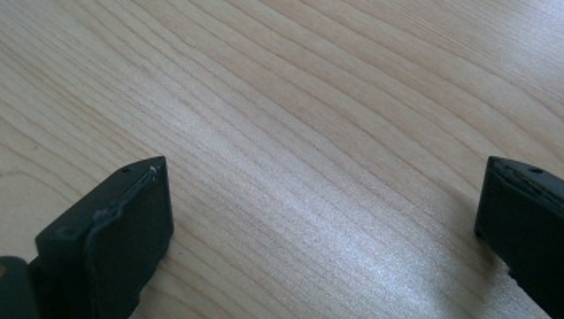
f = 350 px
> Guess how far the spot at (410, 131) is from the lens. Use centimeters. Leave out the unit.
11.4
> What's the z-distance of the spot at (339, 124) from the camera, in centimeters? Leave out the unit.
11.6
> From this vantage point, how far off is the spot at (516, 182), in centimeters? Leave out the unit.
7.2
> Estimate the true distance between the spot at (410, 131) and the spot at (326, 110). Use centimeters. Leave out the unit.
2.8
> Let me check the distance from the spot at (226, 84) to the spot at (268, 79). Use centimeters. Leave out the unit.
1.5
